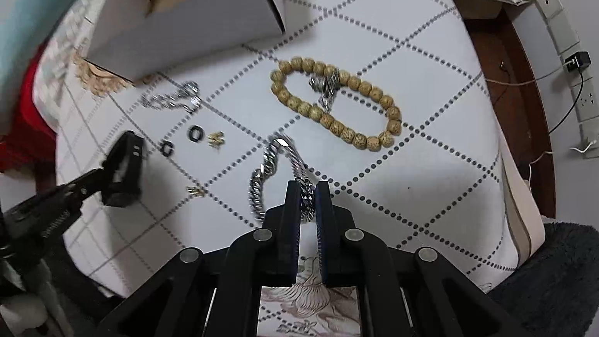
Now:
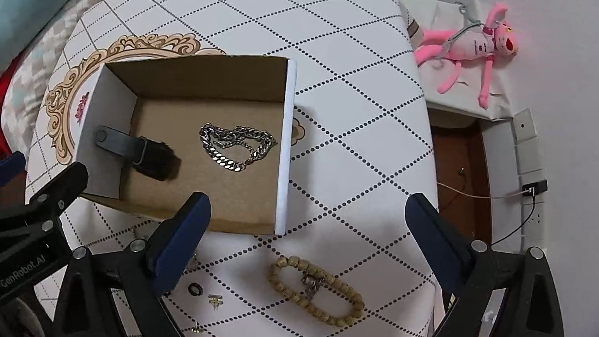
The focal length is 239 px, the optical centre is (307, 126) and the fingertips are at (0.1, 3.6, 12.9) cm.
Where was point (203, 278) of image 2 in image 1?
[204, 117]
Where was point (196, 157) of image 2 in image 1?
[193, 10]
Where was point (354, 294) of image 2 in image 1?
[381, 96]
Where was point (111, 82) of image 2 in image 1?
out of view
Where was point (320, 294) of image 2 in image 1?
[338, 102]
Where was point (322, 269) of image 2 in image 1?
[331, 65]
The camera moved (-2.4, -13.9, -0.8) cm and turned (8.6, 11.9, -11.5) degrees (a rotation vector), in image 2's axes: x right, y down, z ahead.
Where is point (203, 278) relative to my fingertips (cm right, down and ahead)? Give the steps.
Same point in image 1: (204, 117)
Lens distortion: too large to triangulate
Depth by eye ~ 16.7 cm
Right of the camera ~ -9.3 cm
Down from the camera ~ 13.6 cm
Offset = (right, down, depth) - fingertips = (-9.3, 13.6, 16.7) - (0.1, 3.6, 12.9) = (-9.4, 10.0, 3.8) cm
Between the fingers? no
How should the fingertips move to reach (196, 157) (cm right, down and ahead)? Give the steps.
Same point in image 1: (193, 10)
Lens distortion: too large to triangulate
Depth by eye ~ 20.2 cm
Right of the camera ~ -10.2 cm
Down from the camera ~ 2.8 cm
Offset = (right, down, depth) - fingertips = (-10.2, 2.8, 20.2) - (0.1, 3.6, 12.9) = (-10.3, -0.8, 7.3) cm
Between the fingers? no
